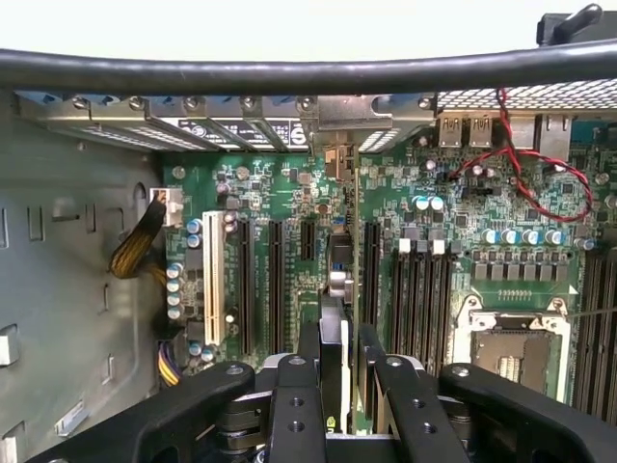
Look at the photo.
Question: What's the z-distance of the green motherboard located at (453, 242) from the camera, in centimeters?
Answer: About 23 cm.

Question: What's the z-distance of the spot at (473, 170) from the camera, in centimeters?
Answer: About 23 cm.

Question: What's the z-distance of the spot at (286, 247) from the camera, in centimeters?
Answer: About 25 cm.

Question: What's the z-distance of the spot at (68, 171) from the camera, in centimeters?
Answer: About 16 cm.

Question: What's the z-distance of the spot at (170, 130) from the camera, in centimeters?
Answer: About 16 cm.

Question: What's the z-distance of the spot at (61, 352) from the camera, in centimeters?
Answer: About 16 cm.

